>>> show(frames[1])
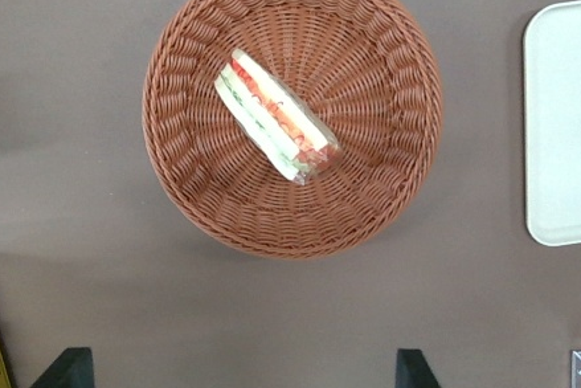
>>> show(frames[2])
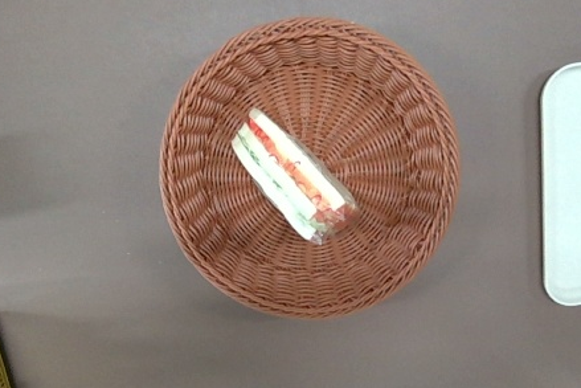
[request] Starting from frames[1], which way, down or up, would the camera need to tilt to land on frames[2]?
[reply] Up
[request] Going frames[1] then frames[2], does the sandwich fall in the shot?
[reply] Yes
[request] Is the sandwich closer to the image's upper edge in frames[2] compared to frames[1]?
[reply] No
